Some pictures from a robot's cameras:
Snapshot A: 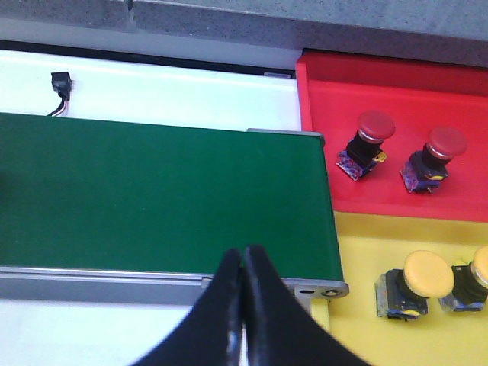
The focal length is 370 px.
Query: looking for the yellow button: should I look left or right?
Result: Right
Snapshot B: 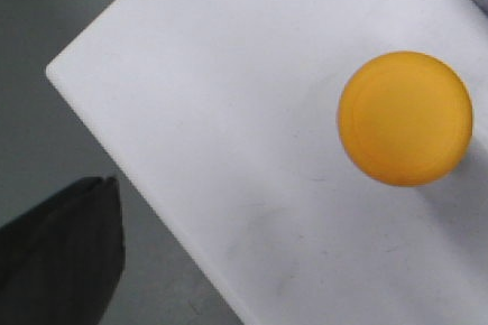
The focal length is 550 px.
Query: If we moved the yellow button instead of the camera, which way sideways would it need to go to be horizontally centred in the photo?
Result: Left
